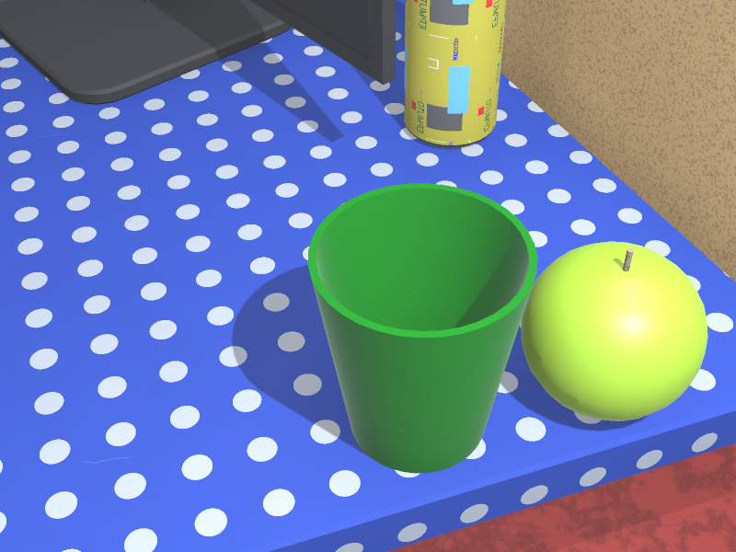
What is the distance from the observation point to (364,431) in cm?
37.7

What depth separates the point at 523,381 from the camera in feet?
1.375

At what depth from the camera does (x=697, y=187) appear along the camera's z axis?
0.465 m

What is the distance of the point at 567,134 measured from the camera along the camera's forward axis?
21.74 inches

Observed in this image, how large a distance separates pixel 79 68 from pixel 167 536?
1.110ft

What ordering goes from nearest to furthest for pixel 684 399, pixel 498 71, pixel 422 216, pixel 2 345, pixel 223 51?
1. pixel 422 216
2. pixel 684 399
3. pixel 2 345
4. pixel 498 71
5. pixel 223 51

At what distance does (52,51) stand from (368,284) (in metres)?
0.333

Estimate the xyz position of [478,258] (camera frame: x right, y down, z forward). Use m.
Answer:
(0.043, -0.007, 0.377)

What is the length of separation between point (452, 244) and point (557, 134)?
199 mm

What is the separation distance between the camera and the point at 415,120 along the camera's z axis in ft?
1.767

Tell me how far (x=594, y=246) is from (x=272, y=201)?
191 mm

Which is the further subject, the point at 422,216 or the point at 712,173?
the point at 712,173

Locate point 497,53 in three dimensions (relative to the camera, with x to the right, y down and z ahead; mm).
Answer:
(69, -118, 512)

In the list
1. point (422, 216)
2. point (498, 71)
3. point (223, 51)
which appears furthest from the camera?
point (223, 51)

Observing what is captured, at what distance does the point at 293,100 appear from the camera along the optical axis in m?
0.583

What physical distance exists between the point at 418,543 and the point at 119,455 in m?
1.081

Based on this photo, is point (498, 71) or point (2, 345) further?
point (498, 71)

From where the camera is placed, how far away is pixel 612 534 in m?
1.416

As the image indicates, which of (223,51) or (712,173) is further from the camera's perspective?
(223,51)

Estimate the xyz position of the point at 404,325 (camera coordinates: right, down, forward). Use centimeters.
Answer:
(1.5, 2.1, 40.8)

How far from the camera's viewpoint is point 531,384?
1.371 ft

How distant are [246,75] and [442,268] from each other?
0.884 ft

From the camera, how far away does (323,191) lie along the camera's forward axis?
0.518 metres
